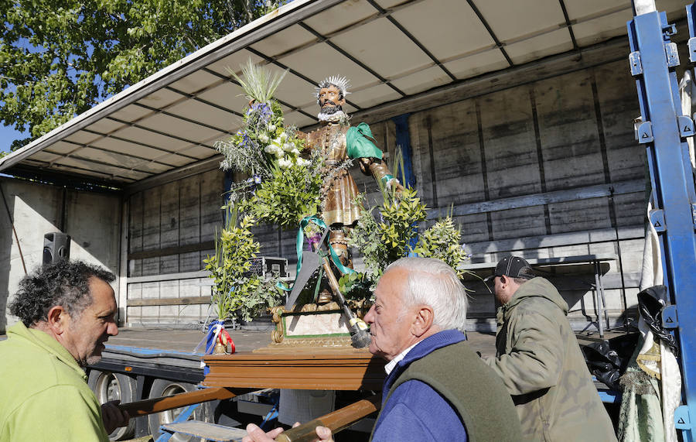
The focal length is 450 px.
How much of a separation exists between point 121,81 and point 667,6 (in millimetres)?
12403

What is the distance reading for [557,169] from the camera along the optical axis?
6996 millimetres

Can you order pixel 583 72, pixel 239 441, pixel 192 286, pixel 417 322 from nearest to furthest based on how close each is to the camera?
pixel 417 322 < pixel 239 441 < pixel 583 72 < pixel 192 286

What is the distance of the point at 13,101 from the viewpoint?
1219 centimetres

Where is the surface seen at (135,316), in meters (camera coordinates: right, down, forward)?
(-6.02, 2.70, 12.70)

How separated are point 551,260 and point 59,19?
13426 millimetres

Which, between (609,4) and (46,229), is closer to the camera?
(609,4)

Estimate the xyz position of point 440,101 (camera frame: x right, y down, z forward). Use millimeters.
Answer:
(1624, -2093, 7863)

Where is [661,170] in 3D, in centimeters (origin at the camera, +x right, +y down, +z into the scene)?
(182, -29, 260)

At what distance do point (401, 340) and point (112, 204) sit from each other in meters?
13.9

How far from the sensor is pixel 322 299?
2.85 meters

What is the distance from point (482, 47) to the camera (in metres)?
6.41

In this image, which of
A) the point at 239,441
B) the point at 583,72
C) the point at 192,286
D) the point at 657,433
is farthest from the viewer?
the point at 192,286

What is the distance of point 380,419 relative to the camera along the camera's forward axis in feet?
4.00

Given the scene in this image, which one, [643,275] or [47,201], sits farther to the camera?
[47,201]

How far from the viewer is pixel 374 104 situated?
27.0 ft

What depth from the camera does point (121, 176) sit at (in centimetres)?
1202

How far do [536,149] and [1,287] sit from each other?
40.8ft

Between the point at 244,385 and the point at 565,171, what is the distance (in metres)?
6.13

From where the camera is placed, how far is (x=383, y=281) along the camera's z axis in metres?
1.51

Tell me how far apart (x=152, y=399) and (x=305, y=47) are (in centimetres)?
496

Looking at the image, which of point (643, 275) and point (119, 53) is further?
point (119, 53)

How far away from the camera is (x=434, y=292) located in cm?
142
